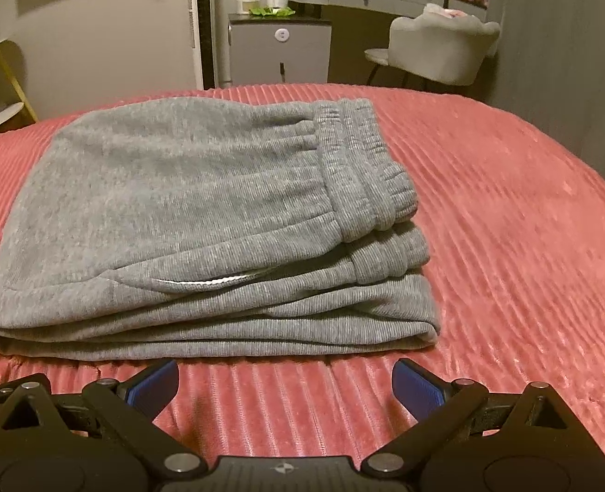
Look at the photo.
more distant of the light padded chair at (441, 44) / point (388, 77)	point (388, 77)
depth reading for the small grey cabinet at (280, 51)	123.0 centimeters
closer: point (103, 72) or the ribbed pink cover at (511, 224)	the ribbed pink cover at (511, 224)
